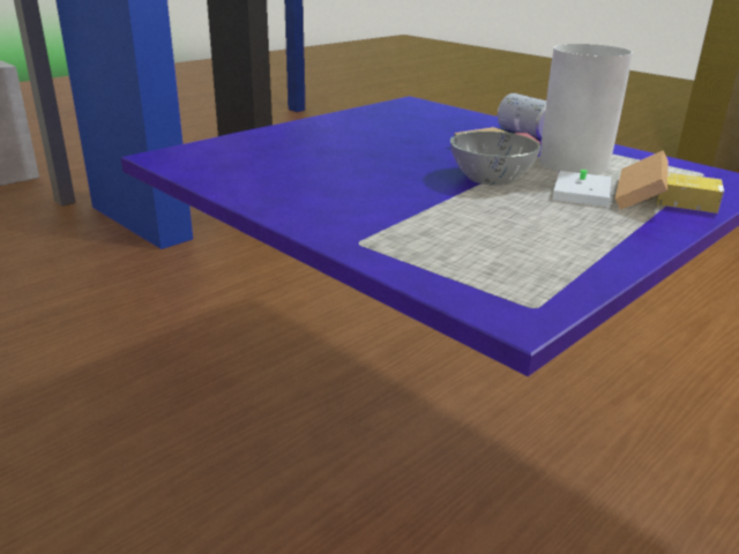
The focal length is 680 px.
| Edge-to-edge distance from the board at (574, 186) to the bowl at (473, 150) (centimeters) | 4.6 centimeters |
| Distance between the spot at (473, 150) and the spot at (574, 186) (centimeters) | 19.9 centimeters |
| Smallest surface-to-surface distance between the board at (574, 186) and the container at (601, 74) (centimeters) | 4.3 centimeters |
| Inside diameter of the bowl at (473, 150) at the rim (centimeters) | 14.1 centimeters |
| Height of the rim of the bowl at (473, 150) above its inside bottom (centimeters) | 5.7 centimeters |
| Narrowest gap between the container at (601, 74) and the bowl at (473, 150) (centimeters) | 4.8 centimeters |
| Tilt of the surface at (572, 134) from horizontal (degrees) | 89° |
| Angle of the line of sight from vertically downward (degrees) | 63° |
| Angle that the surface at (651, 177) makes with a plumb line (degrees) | 57° |
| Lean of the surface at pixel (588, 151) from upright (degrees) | 1° |
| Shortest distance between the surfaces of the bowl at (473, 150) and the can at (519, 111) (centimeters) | 17.6 centimeters |
